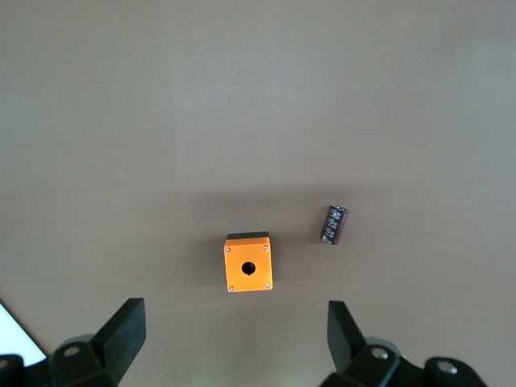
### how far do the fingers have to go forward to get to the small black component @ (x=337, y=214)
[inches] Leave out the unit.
13.8

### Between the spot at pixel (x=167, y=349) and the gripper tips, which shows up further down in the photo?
the spot at pixel (x=167, y=349)

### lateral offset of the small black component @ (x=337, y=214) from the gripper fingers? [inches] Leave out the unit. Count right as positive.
5.6

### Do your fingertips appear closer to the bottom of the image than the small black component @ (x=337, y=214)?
yes

